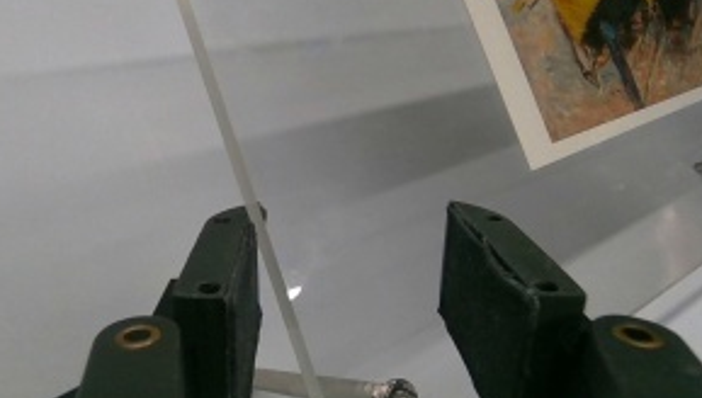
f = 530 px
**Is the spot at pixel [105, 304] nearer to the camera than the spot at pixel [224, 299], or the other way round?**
the spot at pixel [224, 299]

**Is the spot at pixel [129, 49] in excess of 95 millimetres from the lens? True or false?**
true

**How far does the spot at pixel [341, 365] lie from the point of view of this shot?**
163 millimetres

